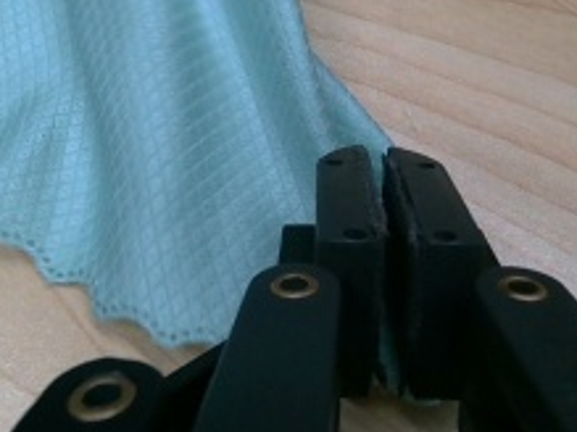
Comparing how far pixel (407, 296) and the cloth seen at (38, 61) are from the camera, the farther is the cloth seen at (38, 61).
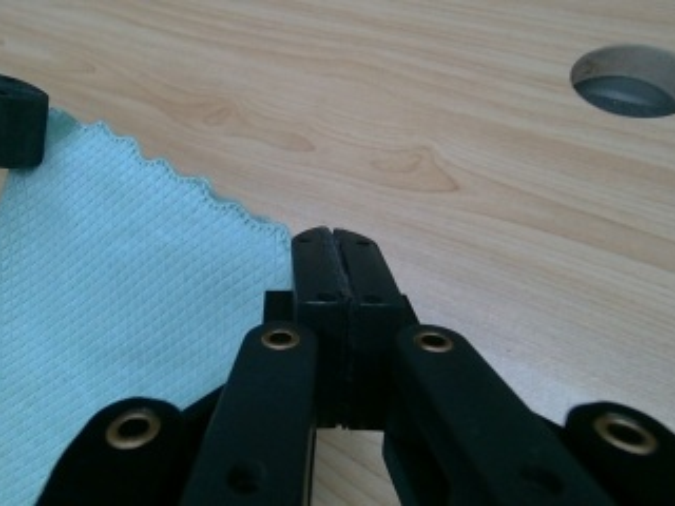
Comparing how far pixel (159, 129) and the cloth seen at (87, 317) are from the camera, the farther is pixel (159, 129).
